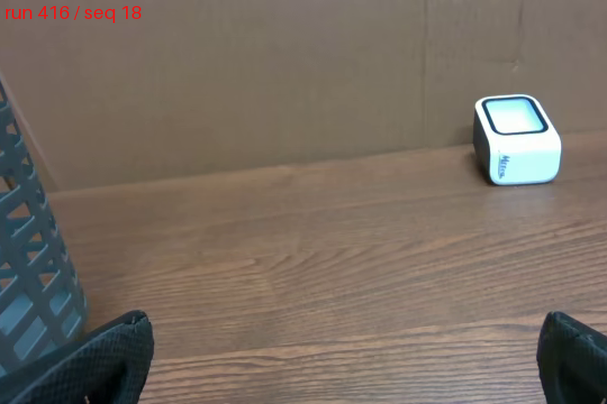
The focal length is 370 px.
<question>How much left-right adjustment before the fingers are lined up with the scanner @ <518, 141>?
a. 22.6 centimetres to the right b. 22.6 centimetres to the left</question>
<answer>a</answer>
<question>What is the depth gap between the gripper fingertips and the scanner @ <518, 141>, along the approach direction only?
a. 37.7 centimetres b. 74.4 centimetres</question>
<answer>a</answer>
